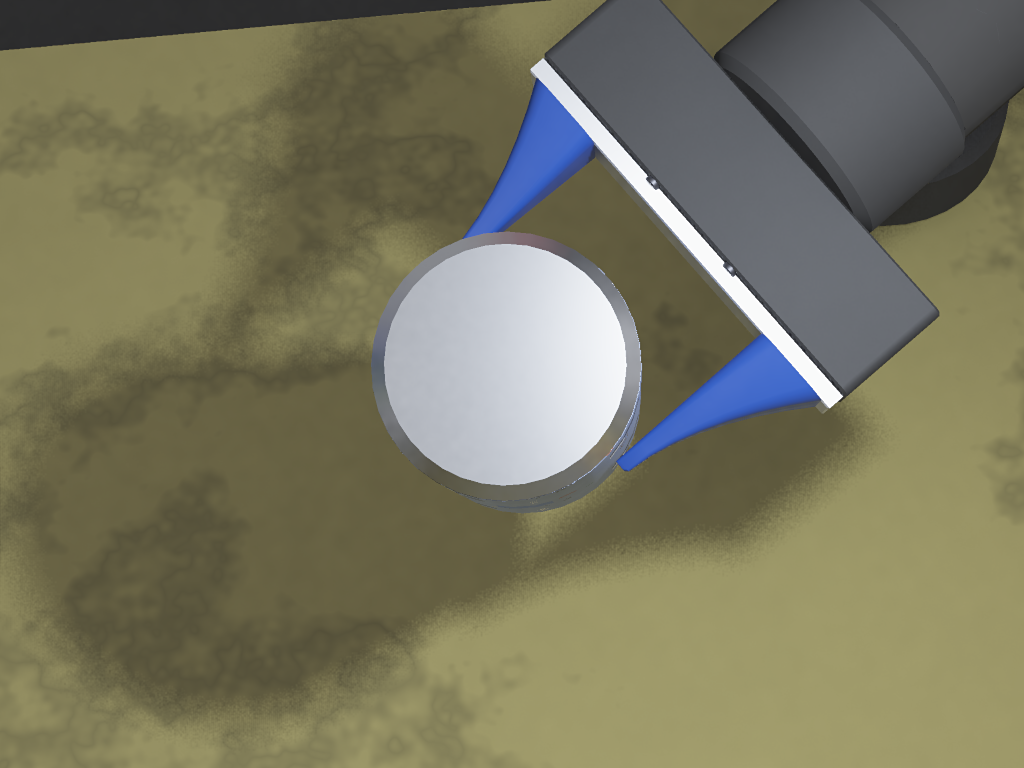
[request] Distance of the can at 509,371 from the lens? Round it.
[reply] About 24 inches from the camera.
[request] What's the z-distance of point 747,285 from the camera? Round it.
[reply] The depth is 26 inches.
[request] By how much does the camera's distance to point 889,223 exceed its distance to point 569,277? Round it.
[reply] It's 14 inches deeper.
[request] Tell me which of point 984,351 and point 1012,25 sits nearer to the lens.
[reply] Looks like point 1012,25.
[request] Estimate the camera's range to point 527,59. Round it.
[reply] Looks like 40 inches.
[request] Point 722,163 is how far from the camera? Round it.
[reply] It's about 26 inches away.
